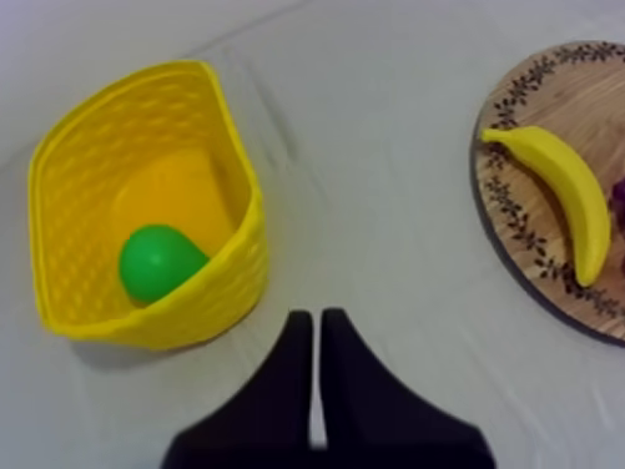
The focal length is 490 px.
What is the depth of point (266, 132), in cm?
48.4
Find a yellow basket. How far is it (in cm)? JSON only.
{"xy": [90, 150], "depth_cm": 41.3}
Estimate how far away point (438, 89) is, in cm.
46.1
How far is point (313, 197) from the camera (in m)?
0.442
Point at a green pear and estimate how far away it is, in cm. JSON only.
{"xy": [159, 262], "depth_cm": 37.1}
